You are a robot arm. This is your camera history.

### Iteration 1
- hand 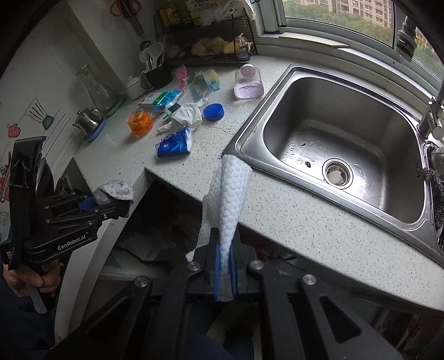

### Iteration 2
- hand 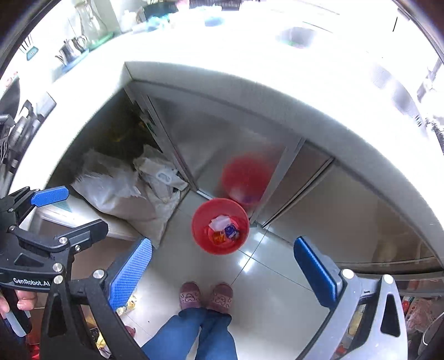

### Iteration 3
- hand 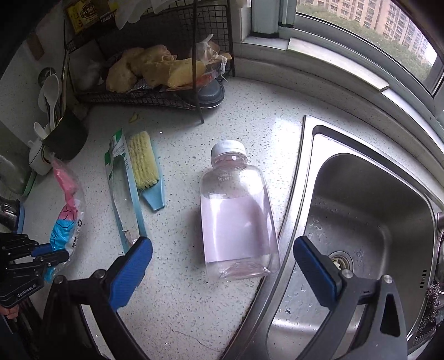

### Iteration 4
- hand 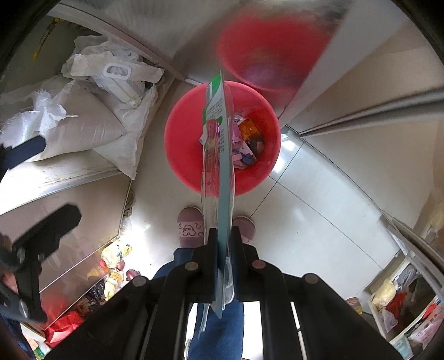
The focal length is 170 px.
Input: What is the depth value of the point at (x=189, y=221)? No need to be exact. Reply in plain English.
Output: The point at (x=189, y=221) is at a depth of 57 centimetres.
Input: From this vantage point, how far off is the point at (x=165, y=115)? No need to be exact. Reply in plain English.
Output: Seen from the camera, the point at (x=165, y=115) lies at a depth of 52 centimetres.
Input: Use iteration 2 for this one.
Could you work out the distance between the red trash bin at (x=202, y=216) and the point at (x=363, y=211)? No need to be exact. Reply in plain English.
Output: The 3D distance between the red trash bin at (x=202, y=216) and the point at (x=363, y=211) comes to 59 centimetres.
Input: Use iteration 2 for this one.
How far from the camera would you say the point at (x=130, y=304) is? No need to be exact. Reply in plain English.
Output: The point at (x=130, y=304) has a depth from the camera of 65 centimetres.
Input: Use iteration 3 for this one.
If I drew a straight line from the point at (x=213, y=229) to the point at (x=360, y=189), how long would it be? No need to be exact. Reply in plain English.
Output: The straight-line distance between the point at (x=213, y=229) and the point at (x=360, y=189) is 34 centimetres.
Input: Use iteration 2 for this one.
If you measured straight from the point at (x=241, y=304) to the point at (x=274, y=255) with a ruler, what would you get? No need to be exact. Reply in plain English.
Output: The distance from the point at (x=241, y=304) to the point at (x=274, y=255) is 30 centimetres.
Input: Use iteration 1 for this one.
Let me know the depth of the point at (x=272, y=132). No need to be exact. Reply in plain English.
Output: From where the picture was taken, the point at (x=272, y=132) is about 35 centimetres away.
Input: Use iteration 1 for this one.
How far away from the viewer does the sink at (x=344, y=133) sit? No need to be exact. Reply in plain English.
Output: The depth of the sink at (x=344, y=133) is 44 centimetres.
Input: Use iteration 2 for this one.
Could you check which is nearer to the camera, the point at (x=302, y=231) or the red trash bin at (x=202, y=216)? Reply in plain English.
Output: In the comparison between the point at (x=302, y=231) and the red trash bin at (x=202, y=216), the closer to the camera is the point at (x=302, y=231).
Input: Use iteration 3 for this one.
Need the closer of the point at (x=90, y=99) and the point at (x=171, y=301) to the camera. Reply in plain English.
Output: Of the point at (x=90, y=99) and the point at (x=171, y=301), the camera is closer to the point at (x=171, y=301).
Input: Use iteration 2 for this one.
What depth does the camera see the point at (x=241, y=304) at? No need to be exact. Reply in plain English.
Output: The point at (x=241, y=304) sits 70 centimetres from the camera.
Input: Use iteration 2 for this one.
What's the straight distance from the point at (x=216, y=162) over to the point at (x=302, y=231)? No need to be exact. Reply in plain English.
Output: The estimated distance from the point at (x=302, y=231) to the point at (x=216, y=162) is 34 centimetres.
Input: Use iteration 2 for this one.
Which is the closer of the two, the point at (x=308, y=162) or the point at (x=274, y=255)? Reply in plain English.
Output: Comparing the point at (x=308, y=162) with the point at (x=274, y=255), the nearer to the camera is the point at (x=308, y=162).
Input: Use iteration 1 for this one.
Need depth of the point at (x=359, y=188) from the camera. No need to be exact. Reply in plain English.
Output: Seen from the camera, the point at (x=359, y=188) lies at a depth of 37 centimetres.
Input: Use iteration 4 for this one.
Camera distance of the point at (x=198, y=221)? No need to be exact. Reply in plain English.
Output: The range from the camera to the point at (x=198, y=221) is 56 centimetres.
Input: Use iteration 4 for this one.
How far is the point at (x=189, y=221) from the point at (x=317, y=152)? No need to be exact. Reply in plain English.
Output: Straight-line distance, the point at (x=189, y=221) to the point at (x=317, y=152): 48 centimetres.
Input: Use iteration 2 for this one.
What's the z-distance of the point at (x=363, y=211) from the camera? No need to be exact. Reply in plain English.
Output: The camera depth at the point at (x=363, y=211) is 20 centimetres.
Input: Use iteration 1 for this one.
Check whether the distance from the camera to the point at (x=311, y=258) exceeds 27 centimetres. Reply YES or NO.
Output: NO
